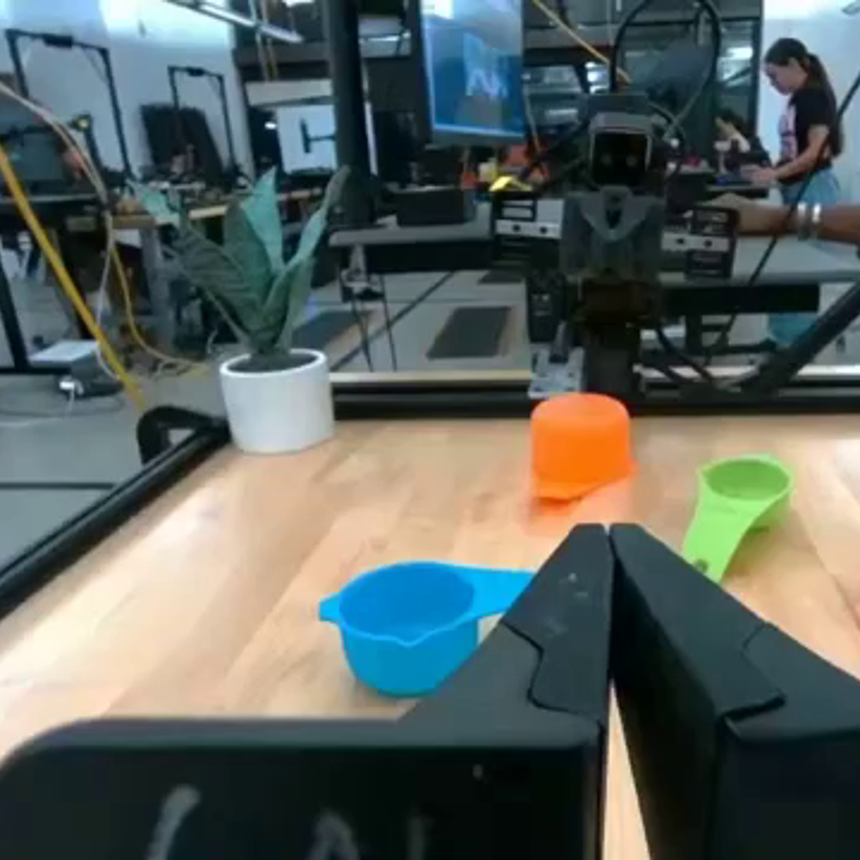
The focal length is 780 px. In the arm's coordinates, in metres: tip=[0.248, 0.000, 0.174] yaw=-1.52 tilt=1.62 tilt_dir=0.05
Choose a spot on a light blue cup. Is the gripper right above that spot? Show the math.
Light blue cup: pixel (404, 610)
Spot straight below the gripper: below the picture
Error right in the picture ≈ -0.088 m
Error up in the picture ≈ 0.268 m
Picture right, in the arm's axes = (cos(yaw), sin(yaw)) = (cos(-1.52), sin(-1.52)) = (0.051, -0.999)
Picture up, in the arm's axes = (-sin(yaw), cos(yaw)) = (0.999, 0.051)
Move = error right × picture right + error up × picture up = -0.088 × (0.051, -0.999) + 0.268 × (0.999, 0.051) = (0.263, 0.102) m
New position = tip + move = (0.248, 0.000) + (0.263, 0.102) = (0.511, 0.102) m
Length of the move = √(0.263² + 0.102²) = 0.282 m
Lined up (within 0.02 m)? 0.282 ≥ 0.02, so no
